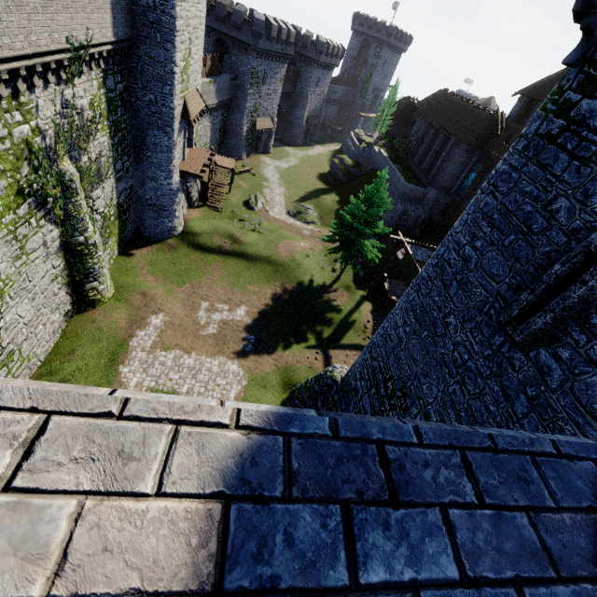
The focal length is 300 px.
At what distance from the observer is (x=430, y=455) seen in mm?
1181

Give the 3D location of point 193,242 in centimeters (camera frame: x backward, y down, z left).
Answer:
(-2788, -527, 980)

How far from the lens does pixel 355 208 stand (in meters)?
24.6

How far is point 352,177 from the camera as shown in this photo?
50812 mm

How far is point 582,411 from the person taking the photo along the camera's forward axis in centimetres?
512

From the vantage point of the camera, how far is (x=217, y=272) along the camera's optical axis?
88.3ft

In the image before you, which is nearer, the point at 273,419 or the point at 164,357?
the point at 273,419

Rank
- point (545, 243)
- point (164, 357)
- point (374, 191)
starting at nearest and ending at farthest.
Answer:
point (545, 243) → point (164, 357) → point (374, 191)

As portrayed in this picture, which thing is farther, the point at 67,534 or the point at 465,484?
the point at 465,484

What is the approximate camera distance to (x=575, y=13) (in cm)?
616

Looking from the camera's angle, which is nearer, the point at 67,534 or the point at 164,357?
the point at 67,534

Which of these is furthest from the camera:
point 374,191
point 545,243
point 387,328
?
point 374,191

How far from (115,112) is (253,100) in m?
29.9

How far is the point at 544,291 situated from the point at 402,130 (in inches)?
2358

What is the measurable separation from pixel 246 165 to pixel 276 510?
2002 inches

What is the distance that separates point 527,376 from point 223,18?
49831 mm

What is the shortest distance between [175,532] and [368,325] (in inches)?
1041

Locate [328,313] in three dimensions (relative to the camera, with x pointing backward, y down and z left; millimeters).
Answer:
(-26078, 1345, -2649)

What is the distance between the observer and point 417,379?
30.8ft

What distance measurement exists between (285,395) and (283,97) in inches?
2240

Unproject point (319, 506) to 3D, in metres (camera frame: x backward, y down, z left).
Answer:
(-0.94, 0.65, -0.07)

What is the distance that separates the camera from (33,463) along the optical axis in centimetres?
81

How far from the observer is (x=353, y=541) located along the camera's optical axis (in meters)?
0.90
